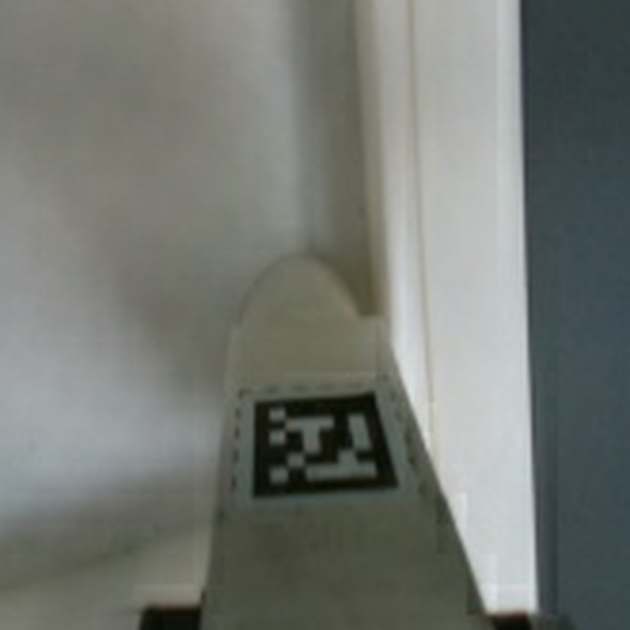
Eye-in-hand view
depth of the surface at column 168, row 529
=> 15.0 centimeters
Kindly provide the distance between the surface at column 127, row 404 and the surface at column 324, row 115.
=> 6.1 centimeters
Which object lies further away from the lens, the surface at column 127, row 404 or the surface at column 559, row 605?
=> The surface at column 559, row 605
Say which is more distant from the camera: the surface at column 127, row 9 or the surface at column 567, row 191.
=> The surface at column 567, row 191
Quick one: depth of the surface at column 419, row 294?
=> 12.2 centimeters
